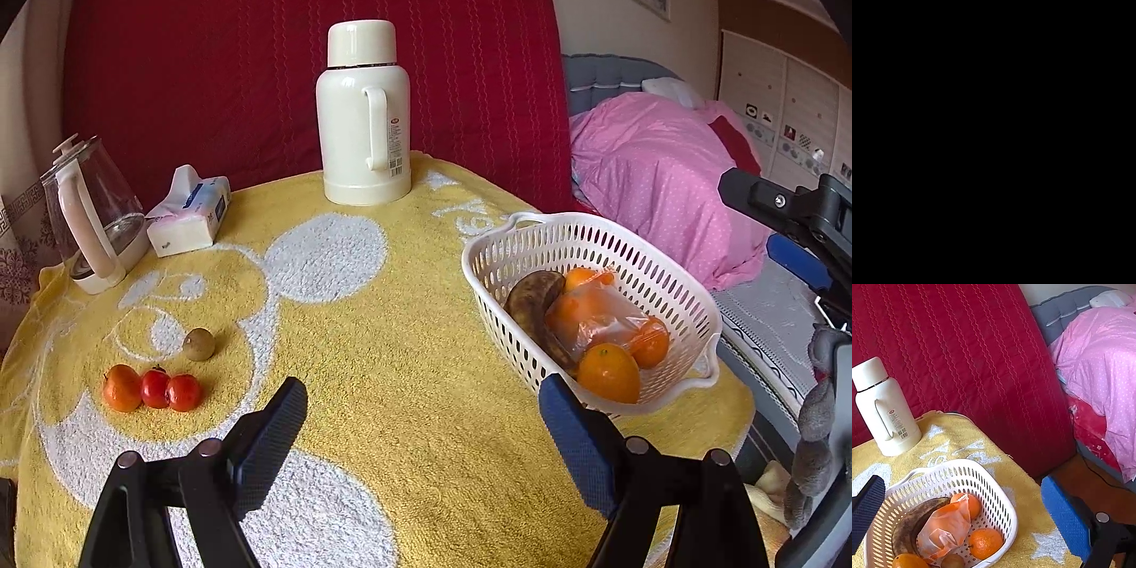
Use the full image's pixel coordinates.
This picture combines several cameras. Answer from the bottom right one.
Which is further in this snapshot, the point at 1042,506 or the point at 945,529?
the point at 1042,506

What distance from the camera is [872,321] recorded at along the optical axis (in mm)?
767

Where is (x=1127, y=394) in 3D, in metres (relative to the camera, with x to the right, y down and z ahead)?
(0.641, -0.139, 0.754)

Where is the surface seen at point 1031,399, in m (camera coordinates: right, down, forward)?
(0.218, -0.147, 1.103)

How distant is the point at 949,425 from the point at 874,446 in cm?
23.8

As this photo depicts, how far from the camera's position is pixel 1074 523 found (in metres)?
0.076

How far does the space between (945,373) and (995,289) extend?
60.4cm

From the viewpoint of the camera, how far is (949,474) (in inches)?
10.30

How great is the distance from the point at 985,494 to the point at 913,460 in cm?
23.4

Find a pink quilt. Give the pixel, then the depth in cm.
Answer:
(1122, 379), 76.3 cm

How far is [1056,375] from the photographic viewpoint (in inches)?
44.81

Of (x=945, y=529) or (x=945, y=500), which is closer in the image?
(x=945, y=529)

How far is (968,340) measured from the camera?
95.5 centimetres

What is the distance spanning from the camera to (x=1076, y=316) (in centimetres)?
135.5

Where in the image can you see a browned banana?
(906,526)

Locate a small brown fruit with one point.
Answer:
(952, 563)

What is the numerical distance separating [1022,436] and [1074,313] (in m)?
1.146

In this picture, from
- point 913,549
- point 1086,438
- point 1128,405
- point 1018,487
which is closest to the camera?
point 913,549

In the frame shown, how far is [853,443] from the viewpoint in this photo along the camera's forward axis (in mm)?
841

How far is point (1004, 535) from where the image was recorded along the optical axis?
189mm
